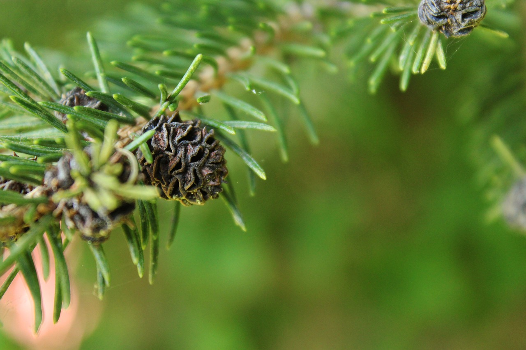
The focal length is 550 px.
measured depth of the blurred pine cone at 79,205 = 10.0 cm
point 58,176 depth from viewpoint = 10.1 cm
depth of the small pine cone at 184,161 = 11.3 cm
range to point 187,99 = 14.7 cm
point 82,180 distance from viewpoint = 9.4 cm
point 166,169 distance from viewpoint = 11.5 cm
